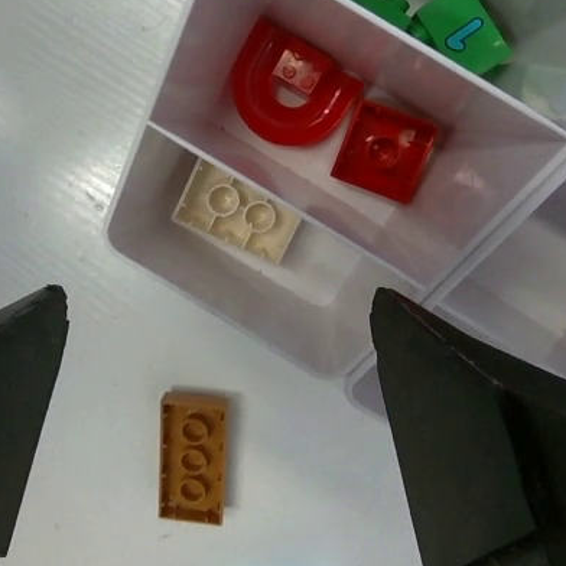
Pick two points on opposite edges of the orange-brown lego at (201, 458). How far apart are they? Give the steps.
True span ≈ 3.2 cm
Opposite edges: (160, 457), (226, 460)
Span in pixels = √((226 - 160)² + (460 - 457)²) = 66 px
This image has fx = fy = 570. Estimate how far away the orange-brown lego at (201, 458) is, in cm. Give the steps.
Distance = focal length × true span / span in pixels = 570 × 3.2 / 66 = 27.6 cm
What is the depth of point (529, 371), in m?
0.090
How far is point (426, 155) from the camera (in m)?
0.213
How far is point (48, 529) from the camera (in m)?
0.301
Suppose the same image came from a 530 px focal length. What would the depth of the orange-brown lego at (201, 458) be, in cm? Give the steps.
Distance = focal length × true span / span in pixels = 530 × 3.2 / 66 = 25.7 cm
